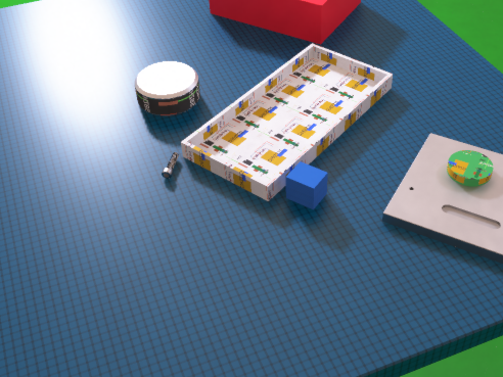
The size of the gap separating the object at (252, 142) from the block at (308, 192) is 0.011 m.
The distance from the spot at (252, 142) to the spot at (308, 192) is 0.131 m.
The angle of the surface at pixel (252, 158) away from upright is 90 deg.
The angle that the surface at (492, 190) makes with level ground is 0 deg.
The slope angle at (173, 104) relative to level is 90 deg.
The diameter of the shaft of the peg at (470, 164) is 0.051 m.
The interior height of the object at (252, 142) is 0.018 m.
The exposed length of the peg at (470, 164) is 0.011 m.
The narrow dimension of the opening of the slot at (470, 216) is 0.013 m.
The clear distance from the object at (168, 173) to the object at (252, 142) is 0.005 m.
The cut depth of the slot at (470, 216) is 0.004 m.
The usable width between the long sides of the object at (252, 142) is 0.124 m.
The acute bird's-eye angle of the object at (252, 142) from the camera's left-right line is 51 deg.
